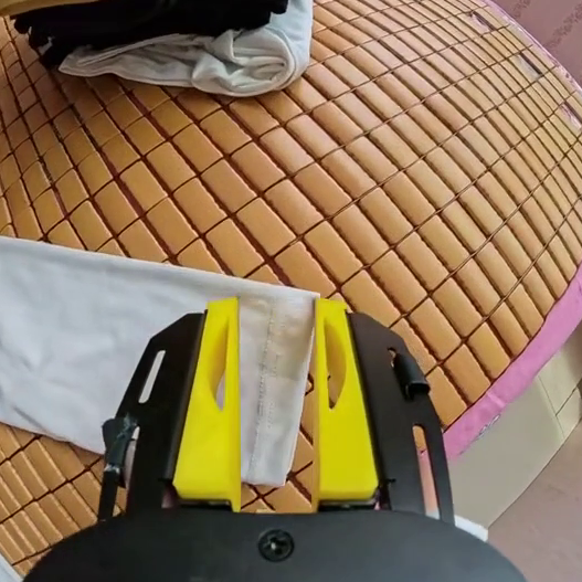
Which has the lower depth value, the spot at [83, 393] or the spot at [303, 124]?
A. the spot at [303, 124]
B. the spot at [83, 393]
B. the spot at [83, 393]
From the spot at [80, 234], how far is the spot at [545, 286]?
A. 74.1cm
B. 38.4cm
B. 38.4cm
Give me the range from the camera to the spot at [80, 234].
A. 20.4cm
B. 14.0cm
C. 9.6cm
A. 20.4cm
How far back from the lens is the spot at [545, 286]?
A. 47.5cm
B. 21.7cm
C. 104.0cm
B. 21.7cm
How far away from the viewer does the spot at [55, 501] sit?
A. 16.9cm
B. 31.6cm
A. 16.9cm
